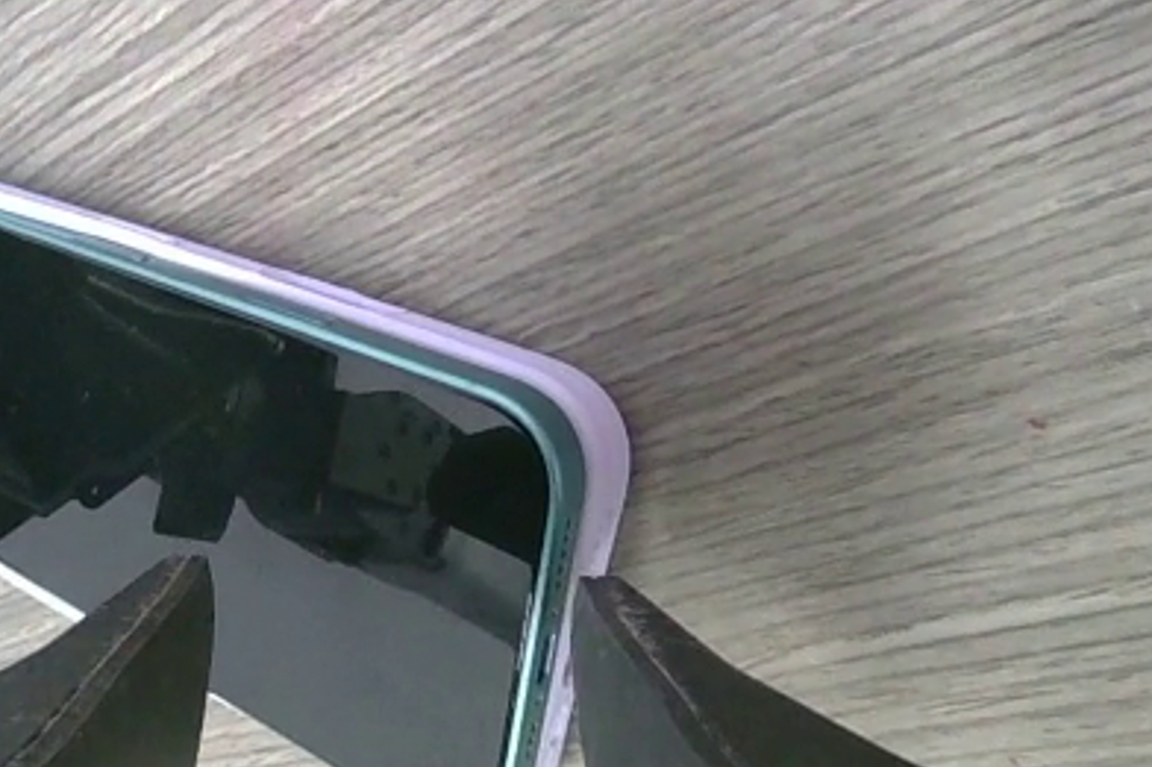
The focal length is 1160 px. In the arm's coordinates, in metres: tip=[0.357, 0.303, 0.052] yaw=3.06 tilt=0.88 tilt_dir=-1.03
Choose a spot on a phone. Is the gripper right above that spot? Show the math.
Phone: pixel (392, 483)
Going straight down, the gripper lands at: (455, 578)
Offset right in the picture ≈ -0.010 m
Offset up in the picture ≈ 0.012 m
Picture right, in the arm's axes = (cos(yaw), sin(yaw)) = (cos(3.06), sin(3.06)) = (-0.997, 0.082)
Picture up, in the arm's axes = (-sin(yaw), cos(yaw)) = (-0.082, -0.997)
Move = offset right × picture right + offset up × picture up = -0.010 × (-0.997, 0.082) + 0.012 × (-0.082, -0.997) = (0.009, -0.013) m
Target = tip + move = (0.357, 0.303) + (0.009, -0.013) = (0.366, 0.290) m
Length of the move = √(0.009² + (-0.013)²) = 0.016 m
Lined up (within 0.02 m)? 0.016 < 0.02, so yes
